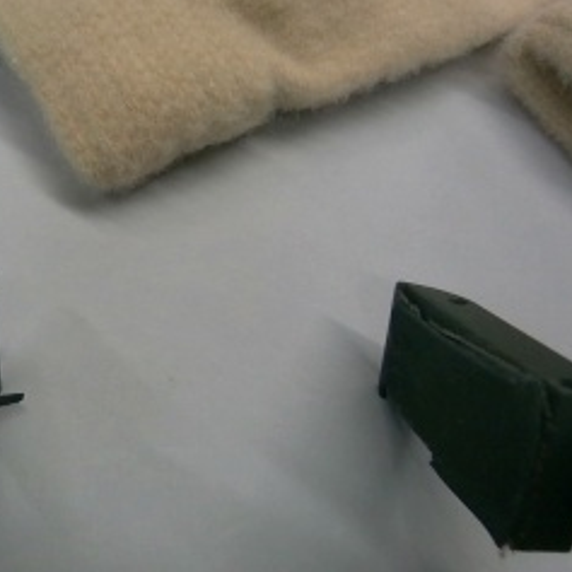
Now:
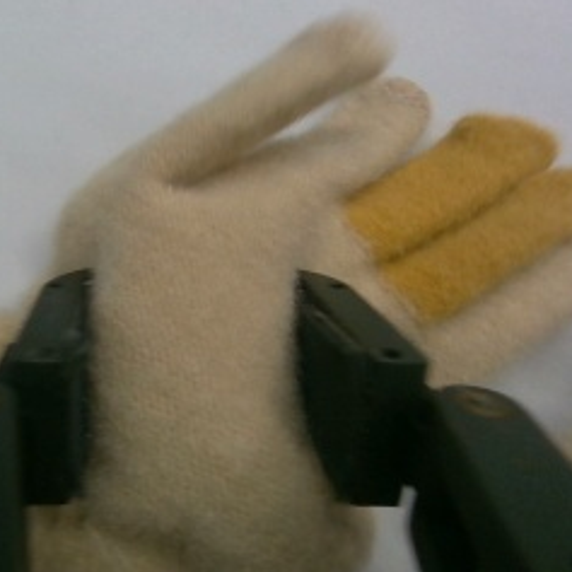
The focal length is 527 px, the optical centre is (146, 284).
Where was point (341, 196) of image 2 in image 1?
out of view
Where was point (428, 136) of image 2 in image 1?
out of view
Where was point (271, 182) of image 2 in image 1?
out of view
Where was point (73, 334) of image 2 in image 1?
on the gripper
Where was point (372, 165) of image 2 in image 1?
out of view
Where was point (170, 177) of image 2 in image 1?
out of view
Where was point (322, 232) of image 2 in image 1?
out of view
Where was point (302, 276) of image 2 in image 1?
moved
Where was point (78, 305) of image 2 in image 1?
on the gripper
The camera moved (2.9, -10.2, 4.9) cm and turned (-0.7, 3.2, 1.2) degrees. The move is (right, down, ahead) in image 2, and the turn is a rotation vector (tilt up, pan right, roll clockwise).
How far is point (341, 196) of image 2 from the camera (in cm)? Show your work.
Match in image 1: out of view, so can't triangulate
Estimated depth ≈ 12.4 cm
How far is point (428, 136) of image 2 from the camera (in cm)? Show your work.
Match in image 1: out of view, so can't triangulate
Estimated depth ≈ 14.8 cm
